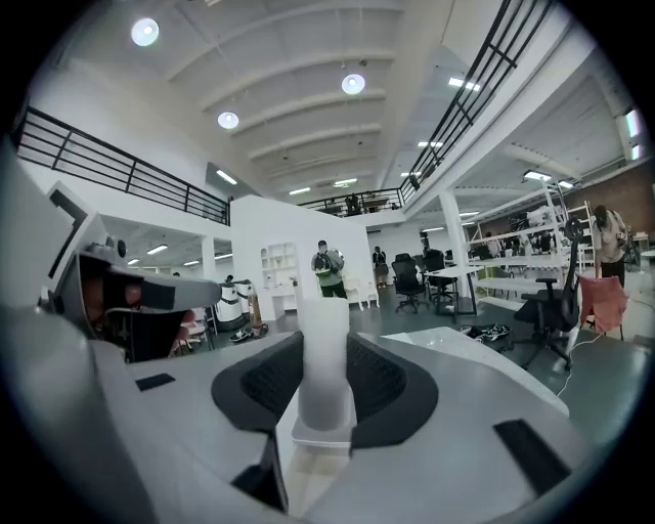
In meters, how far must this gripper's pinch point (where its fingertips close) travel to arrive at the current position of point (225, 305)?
3.550

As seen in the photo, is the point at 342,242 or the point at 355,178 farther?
the point at 355,178

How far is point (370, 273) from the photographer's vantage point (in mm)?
3585

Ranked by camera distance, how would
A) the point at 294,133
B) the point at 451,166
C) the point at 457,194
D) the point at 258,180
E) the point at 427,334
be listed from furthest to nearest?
the point at 258,180 > the point at 294,133 > the point at 457,194 > the point at 451,166 > the point at 427,334

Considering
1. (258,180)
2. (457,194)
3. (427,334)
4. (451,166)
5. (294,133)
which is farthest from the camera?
(258,180)

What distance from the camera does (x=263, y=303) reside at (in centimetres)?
338.8

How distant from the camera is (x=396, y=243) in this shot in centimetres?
547.1

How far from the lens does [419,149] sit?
5152mm

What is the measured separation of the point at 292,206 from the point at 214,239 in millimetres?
2424

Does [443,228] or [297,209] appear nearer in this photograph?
[297,209]

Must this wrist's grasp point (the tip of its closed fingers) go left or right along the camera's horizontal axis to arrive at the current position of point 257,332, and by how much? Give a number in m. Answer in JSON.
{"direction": "left", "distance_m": 1.268}

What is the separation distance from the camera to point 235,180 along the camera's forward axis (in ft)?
16.497

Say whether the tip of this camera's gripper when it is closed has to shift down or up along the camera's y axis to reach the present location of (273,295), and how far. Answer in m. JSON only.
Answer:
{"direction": "down", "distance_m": 0.764}

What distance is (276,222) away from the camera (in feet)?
12.972

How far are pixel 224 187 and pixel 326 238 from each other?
5739 millimetres

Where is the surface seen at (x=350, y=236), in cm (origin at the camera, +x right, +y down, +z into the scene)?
(54.6, -56.0, 372.5)

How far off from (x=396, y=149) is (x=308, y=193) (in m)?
5.179

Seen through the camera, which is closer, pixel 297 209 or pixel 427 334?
pixel 427 334

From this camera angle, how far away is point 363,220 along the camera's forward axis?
4.975m

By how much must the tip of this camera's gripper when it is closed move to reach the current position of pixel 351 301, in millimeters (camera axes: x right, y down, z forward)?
(553, 917, 3414)

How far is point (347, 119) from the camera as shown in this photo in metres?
4.167

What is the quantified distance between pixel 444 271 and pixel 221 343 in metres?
3.925

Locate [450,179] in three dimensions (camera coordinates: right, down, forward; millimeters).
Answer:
(2322, -1522, 2285)

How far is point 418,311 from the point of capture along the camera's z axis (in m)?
2.518

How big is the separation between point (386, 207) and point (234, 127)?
5.972 meters

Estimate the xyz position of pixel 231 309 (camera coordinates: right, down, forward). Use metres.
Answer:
(-2.043, 1.056, 2.900)

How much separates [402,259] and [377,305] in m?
1.178
